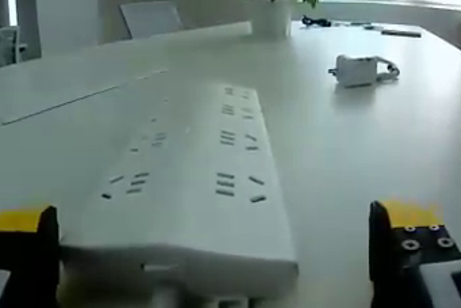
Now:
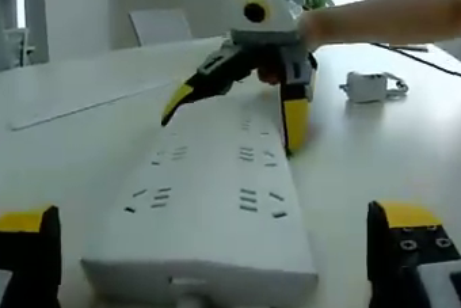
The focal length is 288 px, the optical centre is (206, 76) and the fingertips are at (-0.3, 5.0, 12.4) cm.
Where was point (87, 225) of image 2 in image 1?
[66, 213]
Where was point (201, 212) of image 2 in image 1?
[177, 195]
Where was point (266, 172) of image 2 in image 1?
[246, 156]
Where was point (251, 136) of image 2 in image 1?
[233, 120]
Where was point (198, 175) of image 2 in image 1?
[177, 159]
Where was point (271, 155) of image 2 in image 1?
[253, 138]
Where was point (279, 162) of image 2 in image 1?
[261, 145]
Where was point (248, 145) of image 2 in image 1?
[229, 129]
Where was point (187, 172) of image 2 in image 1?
[165, 158]
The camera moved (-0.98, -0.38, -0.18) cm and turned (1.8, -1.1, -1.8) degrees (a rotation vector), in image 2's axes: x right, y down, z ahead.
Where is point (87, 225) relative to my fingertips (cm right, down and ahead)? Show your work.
Same point in image 1: (66, 213)
Lens distortion: too large to triangulate
Depth by eye ≈ 13.4 cm
Right of the camera ≈ -6.6 cm
Down from the camera ≈ 8.3 cm
Offset = (right, down, depth) − fingertips = (-6.6, 8.3, 13.4) − (-0.3, 5.0, 12.4) = (-6.3, 3.3, 1.0) cm
Between the fingers? no
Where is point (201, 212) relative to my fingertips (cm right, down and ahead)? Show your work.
Same point in image 1: (177, 195)
Lens distortion: too large to triangulate
Depth by eye ≈ 10.2 cm
Right of the camera ≈ -0.2 cm
Down from the camera ≈ 5.2 cm
Offset = (right, down, depth) − fingertips = (-0.2, 5.2, 10.2) − (-0.3, 5.0, 12.4) = (0.1, 0.2, -2.2) cm
Between the fingers? yes
